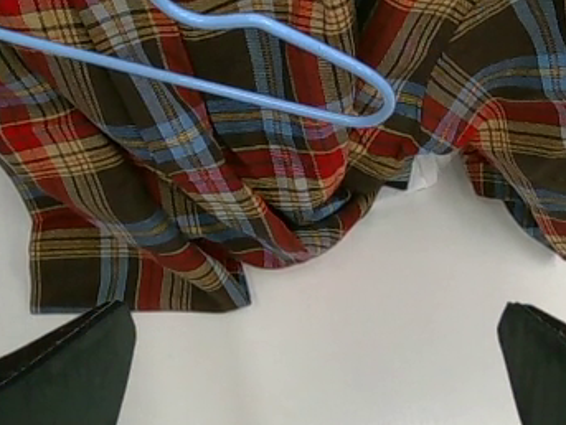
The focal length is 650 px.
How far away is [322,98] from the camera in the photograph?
35.3 cm

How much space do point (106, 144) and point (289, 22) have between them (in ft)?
0.458

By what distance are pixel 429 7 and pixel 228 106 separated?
0.128 metres

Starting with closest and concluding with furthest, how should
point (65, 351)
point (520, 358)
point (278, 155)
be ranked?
point (65, 351)
point (520, 358)
point (278, 155)

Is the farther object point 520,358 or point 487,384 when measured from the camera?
point 487,384

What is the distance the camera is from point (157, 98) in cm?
35.1

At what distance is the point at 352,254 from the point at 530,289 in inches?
5.79

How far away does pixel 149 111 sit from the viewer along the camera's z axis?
1.160 feet

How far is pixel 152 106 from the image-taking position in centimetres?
35.2

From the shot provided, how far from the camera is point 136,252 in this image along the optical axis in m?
0.502

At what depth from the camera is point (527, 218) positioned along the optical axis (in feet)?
1.667

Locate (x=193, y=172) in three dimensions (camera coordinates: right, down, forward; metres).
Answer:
(-0.050, -0.023, 0.375)

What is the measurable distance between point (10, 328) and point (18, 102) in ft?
0.653

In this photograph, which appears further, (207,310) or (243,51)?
(207,310)

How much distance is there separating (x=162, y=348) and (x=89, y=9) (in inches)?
10.28

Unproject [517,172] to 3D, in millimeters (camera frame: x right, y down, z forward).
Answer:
(162, -28, 435)

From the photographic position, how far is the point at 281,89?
0.369 m

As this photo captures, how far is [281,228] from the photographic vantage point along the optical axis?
410 mm

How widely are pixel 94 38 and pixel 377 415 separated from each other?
0.319 metres

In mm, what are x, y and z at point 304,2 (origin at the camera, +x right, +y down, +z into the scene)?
(11, -104, 323)

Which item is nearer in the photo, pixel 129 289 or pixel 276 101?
pixel 276 101

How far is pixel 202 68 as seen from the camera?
1.213ft

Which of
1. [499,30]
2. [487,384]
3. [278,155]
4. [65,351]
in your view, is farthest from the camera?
[487,384]
